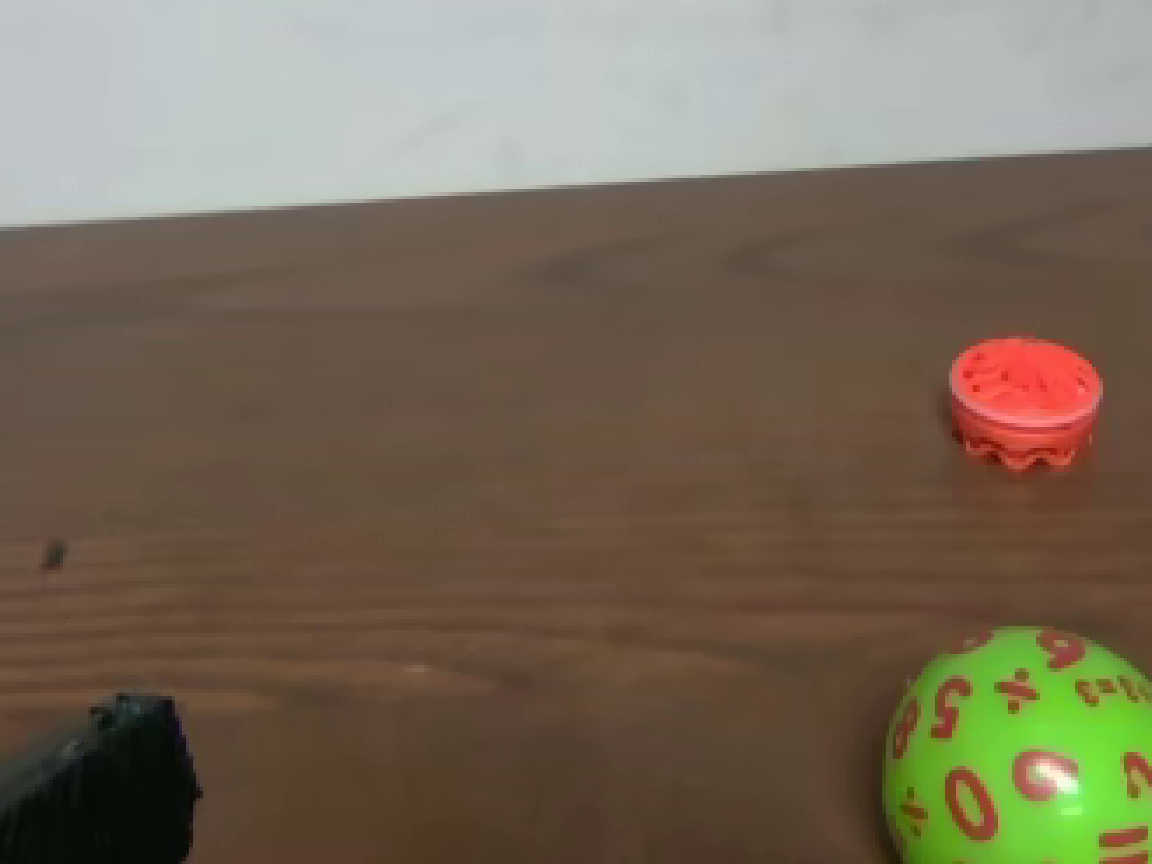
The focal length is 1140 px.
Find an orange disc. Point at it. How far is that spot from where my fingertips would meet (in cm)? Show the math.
Where the fingertips would meet: at (699, 757), depth ~ 9.5 cm
Orange disc: at (1024, 383), depth ~ 39.1 cm
Forward = object depth - fingertip depth = 39.1 - 9.5 = 29.6 cm
Right of the fingertips ~ 10.8 cm
Down from the fingertips ~ -2.4 cm
Straight-line distance = sqrt(forward**2 + right**2 + down**2) = sqrt(29.6**2 + 10.8**2 + (-2.4)**2) = 31.6 cm
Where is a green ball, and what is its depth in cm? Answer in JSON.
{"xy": [1038, 788], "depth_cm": 21.3}
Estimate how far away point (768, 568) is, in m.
0.353
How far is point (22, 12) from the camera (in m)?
0.541
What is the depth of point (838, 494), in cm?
38.1
